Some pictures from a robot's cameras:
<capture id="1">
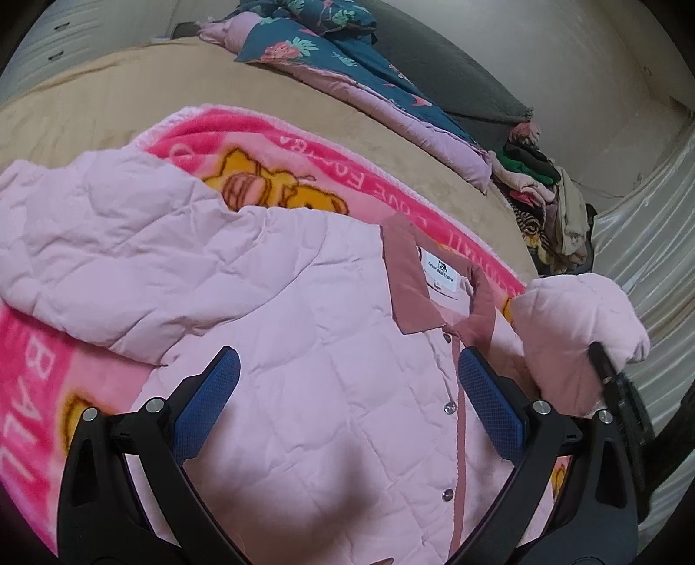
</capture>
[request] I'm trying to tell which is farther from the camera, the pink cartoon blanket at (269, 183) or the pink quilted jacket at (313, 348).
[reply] The pink cartoon blanket
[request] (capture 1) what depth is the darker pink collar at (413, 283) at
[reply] 0.327 metres
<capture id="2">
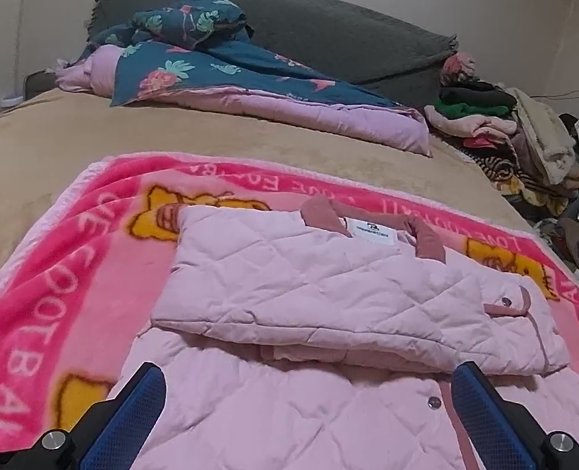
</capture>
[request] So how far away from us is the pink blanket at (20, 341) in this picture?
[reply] 0.258 metres
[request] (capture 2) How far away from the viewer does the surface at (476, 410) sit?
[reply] 0.084 metres
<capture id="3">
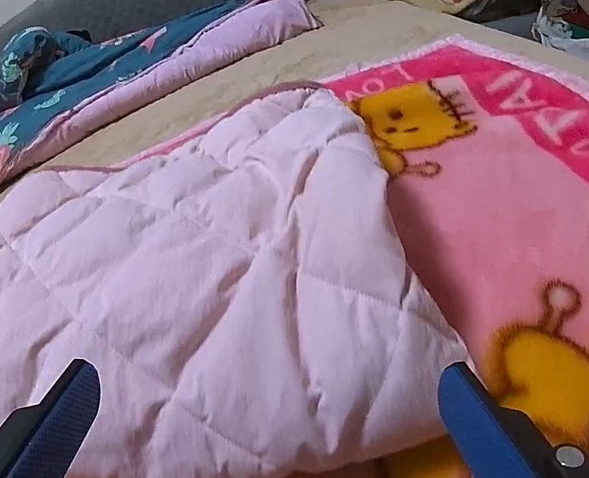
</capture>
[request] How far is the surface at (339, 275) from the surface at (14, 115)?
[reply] 1.419 metres
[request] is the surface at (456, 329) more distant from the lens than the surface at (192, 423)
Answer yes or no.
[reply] Yes
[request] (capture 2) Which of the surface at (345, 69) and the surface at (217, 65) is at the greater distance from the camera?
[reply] The surface at (345, 69)
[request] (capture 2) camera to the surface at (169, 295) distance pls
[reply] 0.302 metres
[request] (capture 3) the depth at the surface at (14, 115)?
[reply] 1.137 metres
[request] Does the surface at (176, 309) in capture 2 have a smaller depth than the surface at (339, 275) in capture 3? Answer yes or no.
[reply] No
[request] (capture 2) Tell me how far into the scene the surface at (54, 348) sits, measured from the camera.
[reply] 0.264 metres
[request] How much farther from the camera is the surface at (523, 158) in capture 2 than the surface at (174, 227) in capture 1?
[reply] 1.337 metres
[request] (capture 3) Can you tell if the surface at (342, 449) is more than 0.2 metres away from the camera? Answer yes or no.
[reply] No
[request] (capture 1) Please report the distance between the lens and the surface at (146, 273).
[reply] 0.156 metres
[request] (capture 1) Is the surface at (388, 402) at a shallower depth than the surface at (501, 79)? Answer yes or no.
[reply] Yes
